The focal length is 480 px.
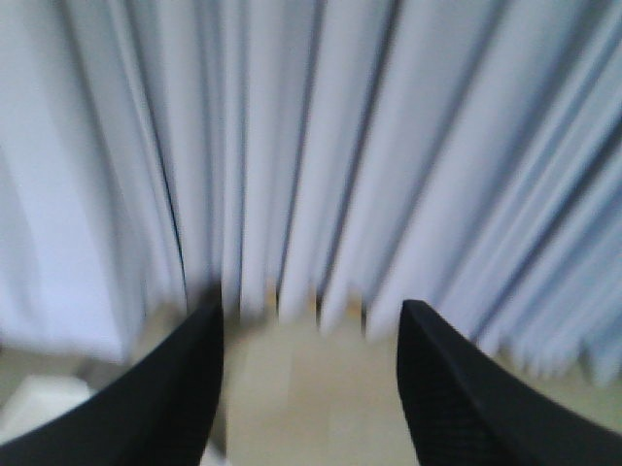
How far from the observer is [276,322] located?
1328 millimetres

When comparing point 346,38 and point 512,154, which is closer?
point 346,38

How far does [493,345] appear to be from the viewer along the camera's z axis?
123.0 cm

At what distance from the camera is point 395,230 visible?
3.537ft

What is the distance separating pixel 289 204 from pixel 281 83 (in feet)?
1.032

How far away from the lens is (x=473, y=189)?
3.164 ft

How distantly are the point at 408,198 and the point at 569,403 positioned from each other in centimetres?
77.4

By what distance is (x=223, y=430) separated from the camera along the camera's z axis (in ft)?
3.585

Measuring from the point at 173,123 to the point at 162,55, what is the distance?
4.83 inches

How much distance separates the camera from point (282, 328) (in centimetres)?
132.7

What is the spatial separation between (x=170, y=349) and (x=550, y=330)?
126.9 centimetres

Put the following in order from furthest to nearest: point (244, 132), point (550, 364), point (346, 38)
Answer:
point (550, 364) → point (244, 132) → point (346, 38)

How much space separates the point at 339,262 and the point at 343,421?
0.388 m

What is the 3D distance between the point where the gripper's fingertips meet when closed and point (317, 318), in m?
1.233

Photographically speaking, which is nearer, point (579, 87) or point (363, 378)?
point (579, 87)

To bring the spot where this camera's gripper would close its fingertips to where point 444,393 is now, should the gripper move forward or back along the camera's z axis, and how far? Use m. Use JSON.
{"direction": "back", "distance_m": 0.034}

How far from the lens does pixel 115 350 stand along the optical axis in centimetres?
115.8

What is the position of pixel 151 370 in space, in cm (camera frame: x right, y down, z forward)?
(-2.9, 2.7, 8.5)

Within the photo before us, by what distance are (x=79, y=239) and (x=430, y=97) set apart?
692 millimetres

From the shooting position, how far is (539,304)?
114.4 centimetres

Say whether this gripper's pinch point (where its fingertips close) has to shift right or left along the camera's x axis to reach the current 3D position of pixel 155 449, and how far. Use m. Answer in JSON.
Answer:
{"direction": "left", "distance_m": 0.022}

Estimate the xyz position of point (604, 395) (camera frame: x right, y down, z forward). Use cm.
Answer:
(79.7, 48.7, 132.0)

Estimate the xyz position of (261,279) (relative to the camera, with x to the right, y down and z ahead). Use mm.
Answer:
(-121, 145, 1134)

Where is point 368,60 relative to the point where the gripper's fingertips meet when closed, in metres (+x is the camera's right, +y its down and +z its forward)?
(0.091, -0.289, 0.664)

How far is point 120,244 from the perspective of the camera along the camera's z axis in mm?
954

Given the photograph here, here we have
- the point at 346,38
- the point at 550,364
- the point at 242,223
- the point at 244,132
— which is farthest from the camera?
the point at 550,364
